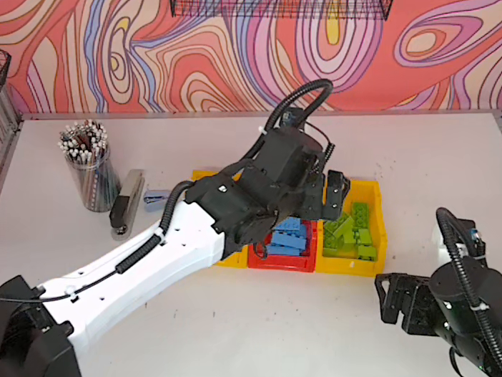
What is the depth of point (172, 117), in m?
1.280
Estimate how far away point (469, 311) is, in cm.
50.3
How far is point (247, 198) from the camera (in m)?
0.563
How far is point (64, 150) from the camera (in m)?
0.937
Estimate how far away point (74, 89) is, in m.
1.231
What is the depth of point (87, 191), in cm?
103.0
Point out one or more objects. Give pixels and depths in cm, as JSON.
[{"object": "green long brick", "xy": [360, 212], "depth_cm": 104.1}, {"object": "grey stapler", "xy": [121, 211], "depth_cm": 100.4}, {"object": "cup of pencils", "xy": [84, 146], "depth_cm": 94.0}]
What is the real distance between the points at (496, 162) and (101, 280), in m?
1.003
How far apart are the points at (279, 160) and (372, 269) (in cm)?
45.3
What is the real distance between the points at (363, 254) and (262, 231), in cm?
43.0
